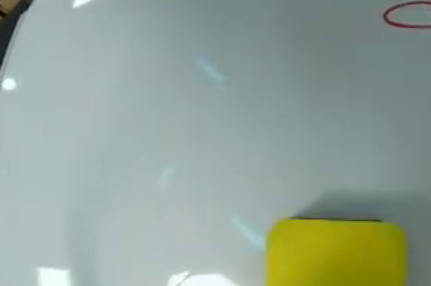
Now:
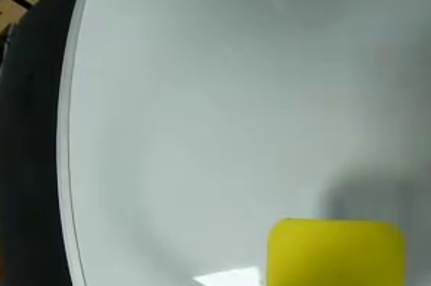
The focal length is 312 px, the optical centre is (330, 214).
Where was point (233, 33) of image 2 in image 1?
[77, 107]
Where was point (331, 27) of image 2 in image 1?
[148, 103]
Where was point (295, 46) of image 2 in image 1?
[113, 129]
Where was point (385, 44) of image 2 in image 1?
[195, 128]
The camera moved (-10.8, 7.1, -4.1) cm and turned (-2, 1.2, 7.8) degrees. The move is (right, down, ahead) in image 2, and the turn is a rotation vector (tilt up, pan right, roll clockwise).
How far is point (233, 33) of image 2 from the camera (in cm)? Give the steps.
Match in image 1: (77, 107)
Lens distortion: too large to triangulate
Depth: about 17.6 cm
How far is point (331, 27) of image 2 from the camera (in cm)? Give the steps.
Match in image 1: (148, 103)
Lens distortion: too large to triangulate
Depth: about 17.5 cm
